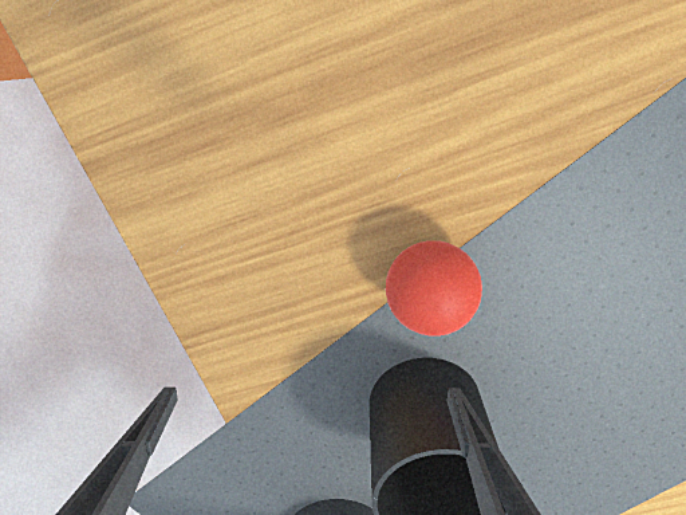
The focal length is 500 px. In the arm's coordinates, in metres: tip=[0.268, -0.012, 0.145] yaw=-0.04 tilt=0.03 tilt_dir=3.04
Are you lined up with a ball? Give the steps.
Ball: pixel (433, 287)
Where the gripper would land: (334, 231)
Offset right in the picture ≈ 0.057 m
Offset up in the picture ≈ -0.012 m
Picture right, in the arm's axes = (cos(yaw), sin(yaw)) = (cos(-0.04), sin(-0.04)) = (0.999, -0.040)
Picture up, in the arm's axes = (-sin(yaw), cos(yaw)) = (0.040, 0.999)
Move = offset right × picture right + offset up × picture up = 0.057 × (0.999, -0.040) + (-0.012) × (0.040, 0.999) = (0.056, -0.014) m
Goal = tip + move = (0.268, -0.012) + (0.056, -0.014) = (0.324, -0.026) m
Length of the move = √(0.056² + (-0.014)²) = 0.058 m
Lined up (within 0.02 m)? 0.058 ≥ 0.02, so no
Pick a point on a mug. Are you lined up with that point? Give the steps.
Mug: pixel (421, 431)
Where the gripper would land: (334, 231)
Offset right in the picture ≈ 0.054 m
Offset up in the picture ≈ -0.095 m
Picture right, in the arm's axes = (cos(yaw), sin(yaw)) = (cos(-0.04), sin(-0.04)) = (0.999, -0.040)
Picture up, in the arm's axes = (-sin(yaw), cos(yaw)) = (0.040, 0.999)
Move = offset right × picture right + offset up × picture up = 0.054 × (0.999, -0.040) + (-0.095) × (0.040, 0.999) = (0.050, -0.097) m
Goal = tip + move = (0.268, -0.012) + (0.050, -0.097) = (0.318, -0.109) m
Length of the move = √(0.050² + (-0.097)²) = 0.109 m
Lined up (within 0.02 m)? 0.109 ≥ 0.02, so no
